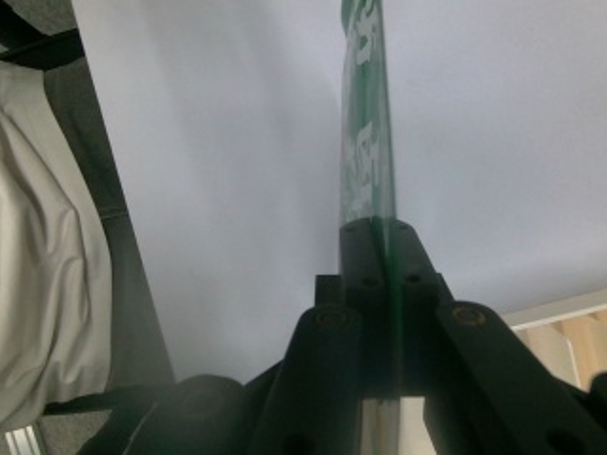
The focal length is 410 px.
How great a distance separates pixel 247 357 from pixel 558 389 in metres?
0.29

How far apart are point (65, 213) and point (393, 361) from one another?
440 mm

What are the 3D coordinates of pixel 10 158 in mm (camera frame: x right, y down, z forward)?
(-284, -68, 424)

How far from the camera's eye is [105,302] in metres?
0.45

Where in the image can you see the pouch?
(367, 143)

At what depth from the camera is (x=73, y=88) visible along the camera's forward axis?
459 mm

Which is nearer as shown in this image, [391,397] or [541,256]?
[391,397]

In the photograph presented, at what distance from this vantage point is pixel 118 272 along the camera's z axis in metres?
0.46

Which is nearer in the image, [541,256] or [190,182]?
[541,256]

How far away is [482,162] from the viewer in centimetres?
28.2

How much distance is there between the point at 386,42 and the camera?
28.8cm

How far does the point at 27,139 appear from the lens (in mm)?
448

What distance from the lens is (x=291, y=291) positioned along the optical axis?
313 millimetres

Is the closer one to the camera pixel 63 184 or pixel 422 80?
pixel 422 80

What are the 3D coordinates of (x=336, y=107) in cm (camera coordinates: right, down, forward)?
(2.5, -8.7, 29.7)

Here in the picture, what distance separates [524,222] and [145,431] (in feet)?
0.95

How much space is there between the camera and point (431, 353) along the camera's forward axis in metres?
0.07
